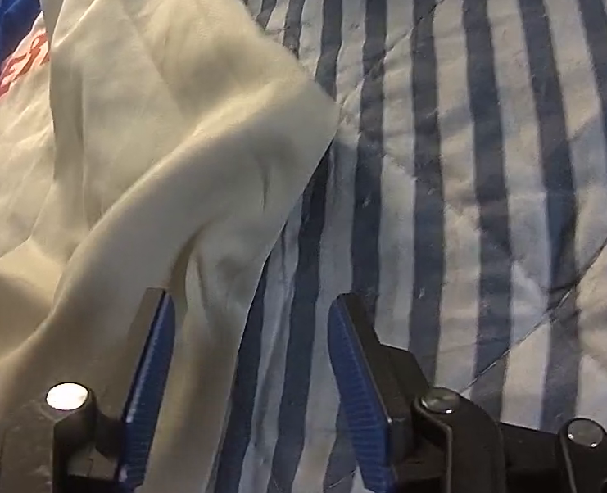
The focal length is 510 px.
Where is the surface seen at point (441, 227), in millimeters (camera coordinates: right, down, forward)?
(42, -5, 151)

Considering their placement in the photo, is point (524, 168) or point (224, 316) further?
point (224, 316)

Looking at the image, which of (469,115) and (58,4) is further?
(58,4)

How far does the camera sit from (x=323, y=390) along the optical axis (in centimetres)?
15.3

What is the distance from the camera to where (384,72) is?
179 mm

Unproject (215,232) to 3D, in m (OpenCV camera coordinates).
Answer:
(-0.028, -0.004, 0.162)

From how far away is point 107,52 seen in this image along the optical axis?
219 mm

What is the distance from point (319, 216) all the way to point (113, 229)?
0.232ft

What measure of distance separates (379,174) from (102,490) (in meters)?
0.13

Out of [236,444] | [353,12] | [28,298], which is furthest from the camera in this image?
[28,298]

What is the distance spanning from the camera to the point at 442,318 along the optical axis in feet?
0.46

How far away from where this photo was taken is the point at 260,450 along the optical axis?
15.4 cm

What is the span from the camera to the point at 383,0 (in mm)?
191

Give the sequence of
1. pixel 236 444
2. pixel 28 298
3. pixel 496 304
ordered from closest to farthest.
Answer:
pixel 496 304 → pixel 236 444 → pixel 28 298

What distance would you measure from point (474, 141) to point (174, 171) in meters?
0.10

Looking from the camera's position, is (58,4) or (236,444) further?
(58,4)

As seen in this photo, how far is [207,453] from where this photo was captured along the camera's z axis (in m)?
0.17

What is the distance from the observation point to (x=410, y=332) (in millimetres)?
146

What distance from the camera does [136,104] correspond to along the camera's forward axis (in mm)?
204

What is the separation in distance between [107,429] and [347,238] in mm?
110

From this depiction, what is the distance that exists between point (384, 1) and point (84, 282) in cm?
16.0

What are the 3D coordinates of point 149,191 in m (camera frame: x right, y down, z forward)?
(-0.048, -0.017, 0.153)

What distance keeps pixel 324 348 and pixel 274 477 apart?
0.148ft
